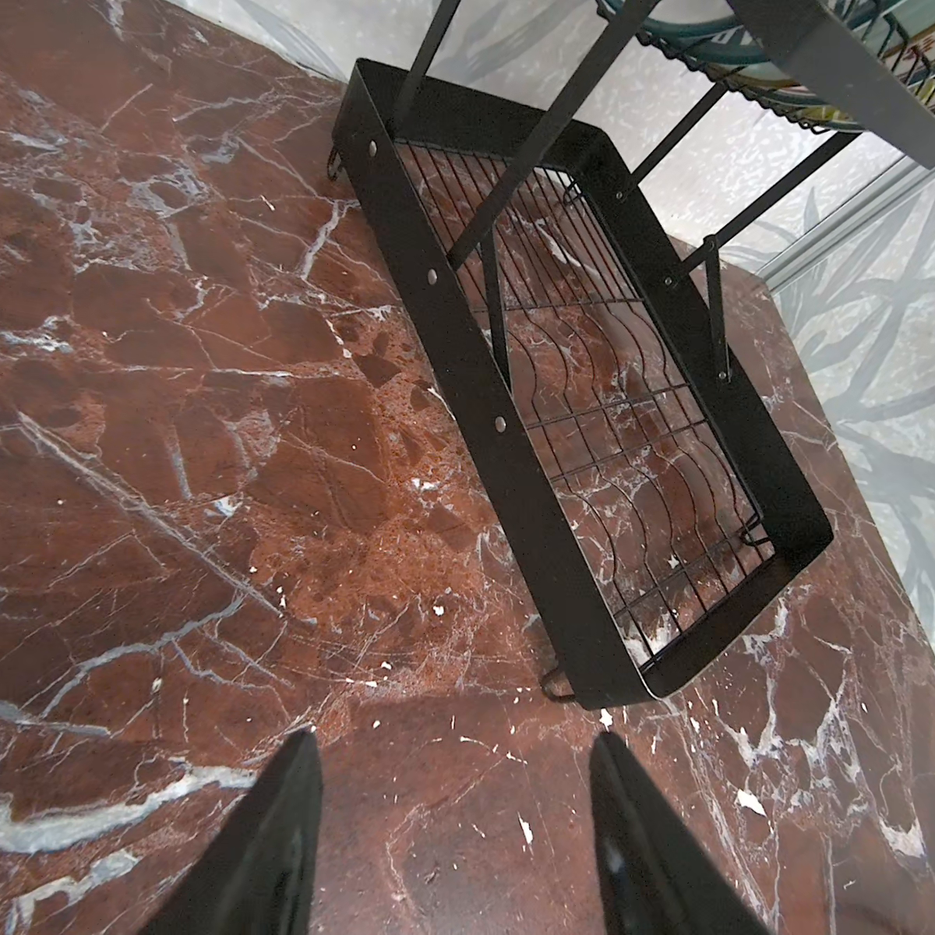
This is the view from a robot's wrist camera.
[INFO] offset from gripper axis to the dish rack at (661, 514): Right by 6.5 inches, down by 5.6 inches.
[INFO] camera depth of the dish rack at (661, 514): 17.1 inches.
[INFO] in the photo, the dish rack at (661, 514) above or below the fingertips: Above.
